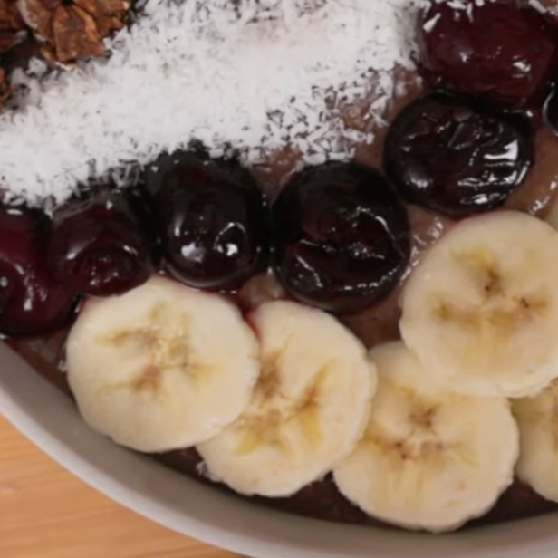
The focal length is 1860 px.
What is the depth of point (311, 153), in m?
0.294
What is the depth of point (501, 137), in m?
0.291
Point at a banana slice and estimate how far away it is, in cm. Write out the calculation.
Location: (296, 404)
Edge pixels: (253, 493), (334, 320)
Size in pixels = √((334 - 253)² + (493 - 320)²) = 191 px
True size ≈ 3.0 cm
Distance = focal length · true size / size in pixels = 1860 · 3.0 / 191 = 29.2 cm
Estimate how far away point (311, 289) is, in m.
0.292
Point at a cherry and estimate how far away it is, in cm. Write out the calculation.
Location: (456, 155)
Edge pixels: (382, 152), (532, 158)
Size in pixels = √((532 - 382)² + (158 - 152)²) = 150 px
True size ≈ 2.3 cm
Distance = focal length · true size / size in pixels = 1860 · 2.3 / 150 = 28.5 cm
